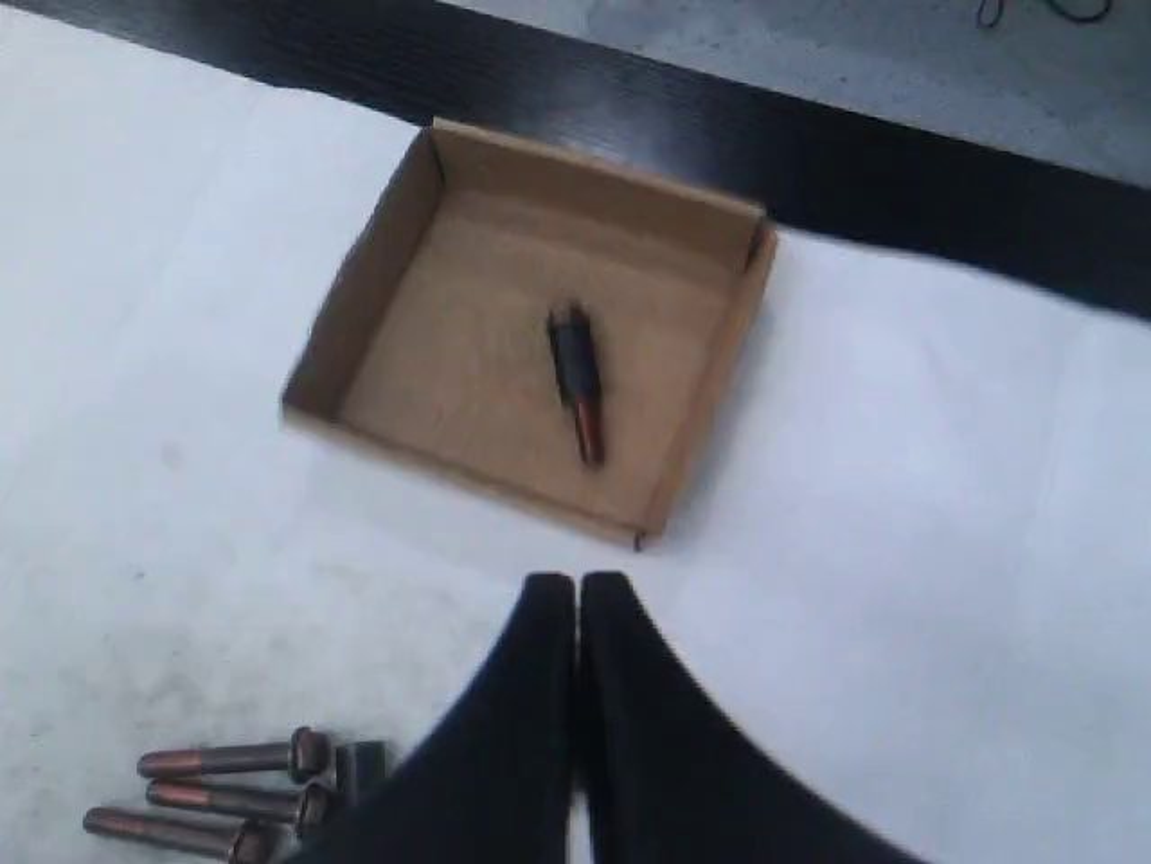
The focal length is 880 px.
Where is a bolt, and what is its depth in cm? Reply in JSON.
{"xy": [306, 755], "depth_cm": 33.7}
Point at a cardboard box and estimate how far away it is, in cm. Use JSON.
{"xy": [493, 229], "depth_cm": 40.8}
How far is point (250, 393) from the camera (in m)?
0.395
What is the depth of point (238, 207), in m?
0.422
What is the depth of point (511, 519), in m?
0.371
